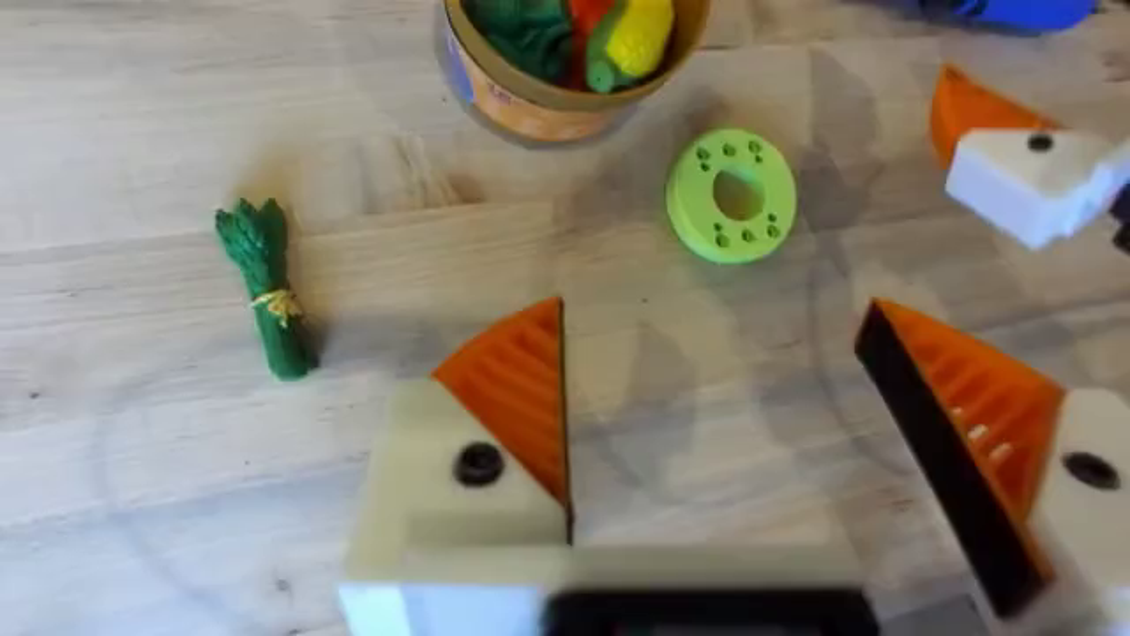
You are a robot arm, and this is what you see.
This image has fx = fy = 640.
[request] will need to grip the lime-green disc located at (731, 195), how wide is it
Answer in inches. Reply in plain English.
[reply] The lime-green disc located at (731, 195) has a width of 3.6 inches.
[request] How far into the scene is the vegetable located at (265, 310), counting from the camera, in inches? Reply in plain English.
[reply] From the lens, the vegetable located at (265, 310) is about 13.8 inches away.
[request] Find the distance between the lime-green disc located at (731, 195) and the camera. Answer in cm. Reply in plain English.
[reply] Measured from the camera, the lime-green disc located at (731, 195) is 44.0 centimetres away.
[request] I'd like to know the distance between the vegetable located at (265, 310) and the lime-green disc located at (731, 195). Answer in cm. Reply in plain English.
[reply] The lime-green disc located at (731, 195) lies at a distance from the vegetable located at (265, 310) of about 30.3 centimetres.
